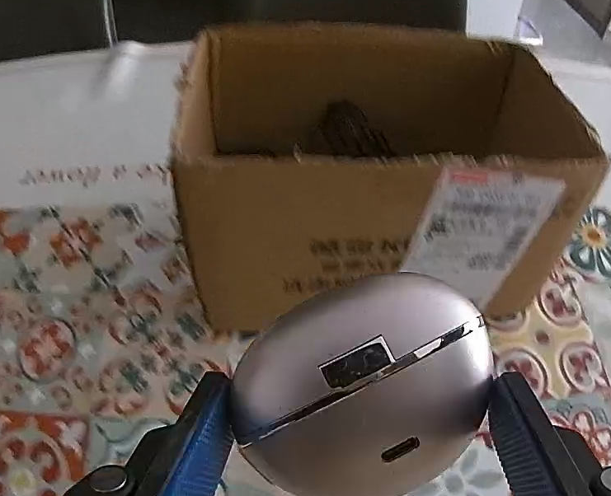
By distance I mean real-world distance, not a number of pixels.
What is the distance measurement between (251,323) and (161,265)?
0.100m

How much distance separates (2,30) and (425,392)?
811 mm

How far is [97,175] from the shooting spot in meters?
0.454

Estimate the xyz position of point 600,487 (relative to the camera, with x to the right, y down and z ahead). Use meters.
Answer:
(0.046, 0.039, 0.065)

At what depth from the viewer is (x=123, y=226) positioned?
1.353ft

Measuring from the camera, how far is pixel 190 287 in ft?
1.227

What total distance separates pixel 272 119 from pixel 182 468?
330 mm

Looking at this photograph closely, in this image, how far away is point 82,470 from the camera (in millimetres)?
280

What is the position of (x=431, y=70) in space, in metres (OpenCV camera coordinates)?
(0.091, -0.132, 0.352)

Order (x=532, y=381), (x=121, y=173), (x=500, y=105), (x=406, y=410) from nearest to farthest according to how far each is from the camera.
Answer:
(x=406, y=410), (x=532, y=381), (x=500, y=105), (x=121, y=173)

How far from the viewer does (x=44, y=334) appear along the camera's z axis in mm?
343

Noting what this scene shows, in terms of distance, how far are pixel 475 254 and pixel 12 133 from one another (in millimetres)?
505

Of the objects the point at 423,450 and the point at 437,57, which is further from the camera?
the point at 437,57

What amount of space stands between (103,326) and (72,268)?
0.067m

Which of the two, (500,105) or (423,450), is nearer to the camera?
(423,450)

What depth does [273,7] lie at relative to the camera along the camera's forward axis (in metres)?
0.749

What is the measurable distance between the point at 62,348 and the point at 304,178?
9.06 inches

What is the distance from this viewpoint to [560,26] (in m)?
2.533

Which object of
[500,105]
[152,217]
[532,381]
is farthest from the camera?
[152,217]

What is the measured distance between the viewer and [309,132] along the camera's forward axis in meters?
0.391

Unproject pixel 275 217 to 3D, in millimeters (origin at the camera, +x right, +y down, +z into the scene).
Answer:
(-15, -15, 257)

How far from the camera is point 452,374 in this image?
0.336 ft

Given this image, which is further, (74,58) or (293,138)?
(74,58)
